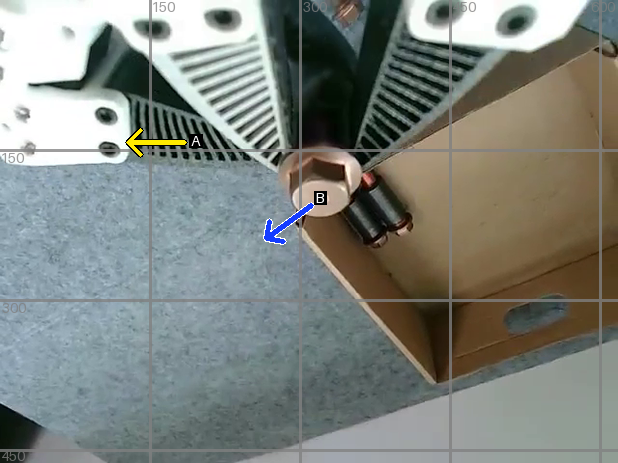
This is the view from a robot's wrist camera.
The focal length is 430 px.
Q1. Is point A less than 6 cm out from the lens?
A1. no

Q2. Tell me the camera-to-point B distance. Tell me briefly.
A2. Its depth is about 35.4 cm.

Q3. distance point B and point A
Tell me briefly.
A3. 22.6 cm or so.

